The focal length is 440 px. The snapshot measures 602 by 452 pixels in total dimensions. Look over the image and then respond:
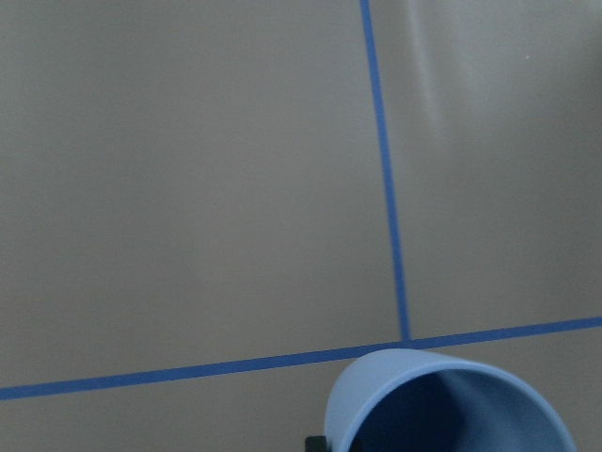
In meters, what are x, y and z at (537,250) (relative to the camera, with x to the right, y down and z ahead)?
(0.248, 0.024, 0.459)

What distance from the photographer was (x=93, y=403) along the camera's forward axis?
372 millimetres

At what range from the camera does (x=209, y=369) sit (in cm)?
39.0

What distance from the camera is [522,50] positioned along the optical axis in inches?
19.53

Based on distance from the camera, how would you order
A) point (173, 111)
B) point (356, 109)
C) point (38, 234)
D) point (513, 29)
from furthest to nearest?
point (513, 29) → point (356, 109) → point (173, 111) → point (38, 234)

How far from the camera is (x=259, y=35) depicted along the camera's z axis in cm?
45.9

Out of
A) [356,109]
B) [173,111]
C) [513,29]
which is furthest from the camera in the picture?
[513,29]

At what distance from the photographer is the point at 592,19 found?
0.53 metres

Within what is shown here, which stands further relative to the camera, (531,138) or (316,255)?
(531,138)

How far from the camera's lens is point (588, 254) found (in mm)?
467

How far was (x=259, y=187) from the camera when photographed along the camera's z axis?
0.43 m

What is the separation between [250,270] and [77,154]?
195 millimetres

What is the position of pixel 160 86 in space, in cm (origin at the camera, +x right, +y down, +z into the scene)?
(-14.0, -14.1, 43.3)

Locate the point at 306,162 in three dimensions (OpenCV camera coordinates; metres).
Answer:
(0.005, -0.066, 0.440)

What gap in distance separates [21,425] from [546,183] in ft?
1.82

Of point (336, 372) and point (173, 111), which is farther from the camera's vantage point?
point (173, 111)

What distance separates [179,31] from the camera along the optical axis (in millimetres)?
447

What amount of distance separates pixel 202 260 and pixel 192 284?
2.4cm

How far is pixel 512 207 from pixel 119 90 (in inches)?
16.45

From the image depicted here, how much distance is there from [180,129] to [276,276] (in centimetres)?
17.1

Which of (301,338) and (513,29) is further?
(513,29)

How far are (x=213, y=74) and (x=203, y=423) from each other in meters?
0.33

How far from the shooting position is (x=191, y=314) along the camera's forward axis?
397 mm
